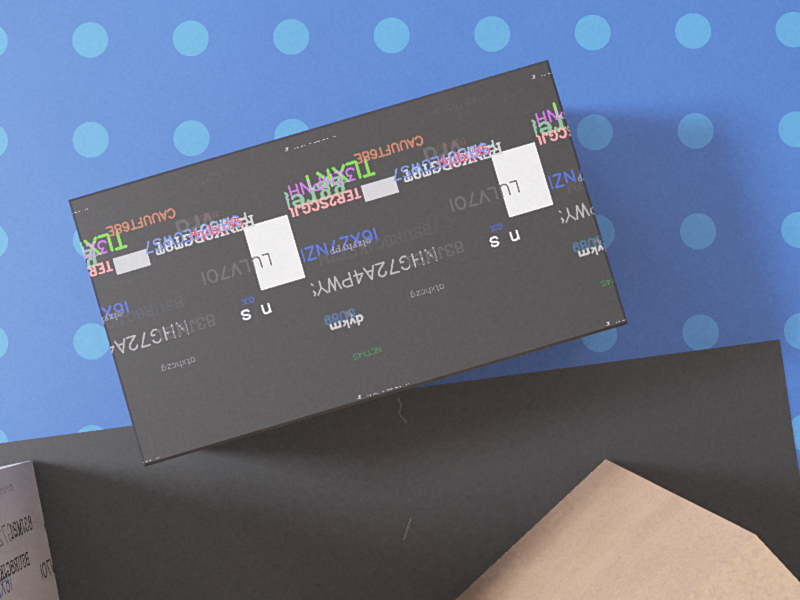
1. Is the point at <567, 425> nearer the camera than the box at pixel <347, 262>, or is it the reverse?
the box at pixel <347, 262>
2. how far away is the point at <143, 322> from the camera in this shot
I need it in mm.
338 mm
3. Need the closer of the point at <576, 542> and the point at <615, 428> to the camera.
the point at <576, 542>
4. What distance is there between the box at pixel <347, 262> and the point at <567, 425>, in mm?
104 mm
5. How far does the point at <467, 125> lie from the point of view of this shot, in mm?
340 mm
6. Estimate depth: the point at <462, 284>. I need it in mm.
338 mm
